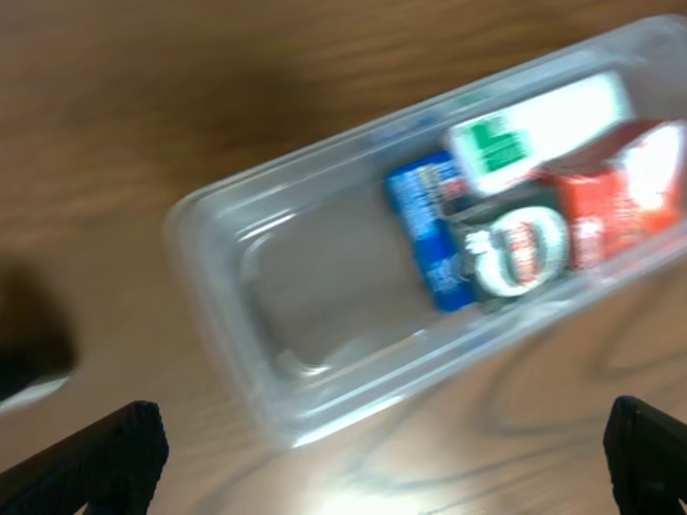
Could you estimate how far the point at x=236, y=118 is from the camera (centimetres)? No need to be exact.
That's 34 cm.
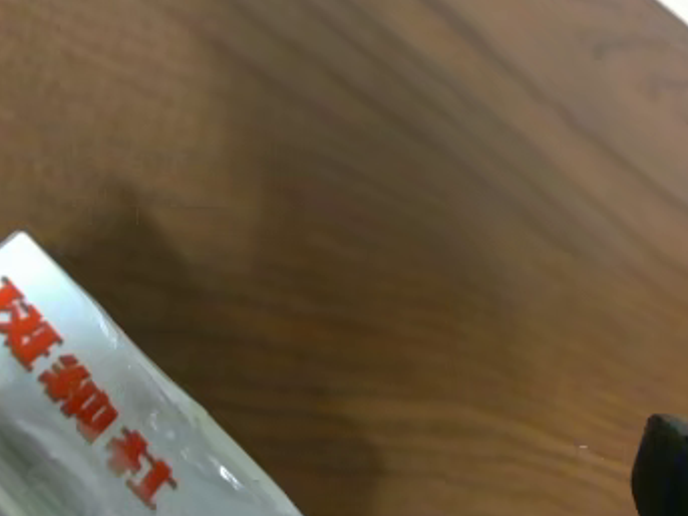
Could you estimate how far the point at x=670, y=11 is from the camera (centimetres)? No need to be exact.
That's 33 cm.
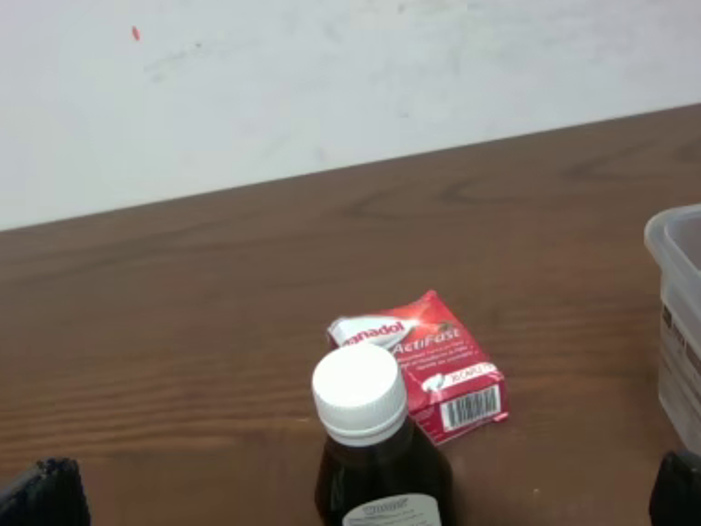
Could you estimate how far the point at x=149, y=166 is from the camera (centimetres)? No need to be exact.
That's 62 cm.
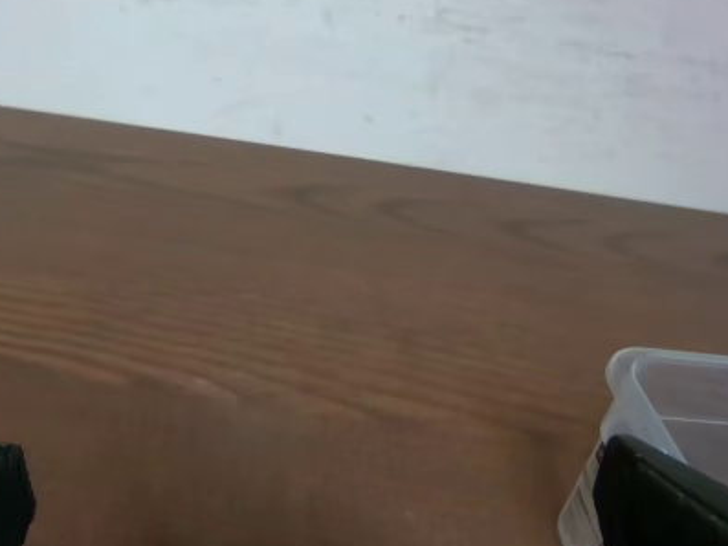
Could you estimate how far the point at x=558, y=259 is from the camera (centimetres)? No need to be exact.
That's 52 cm.
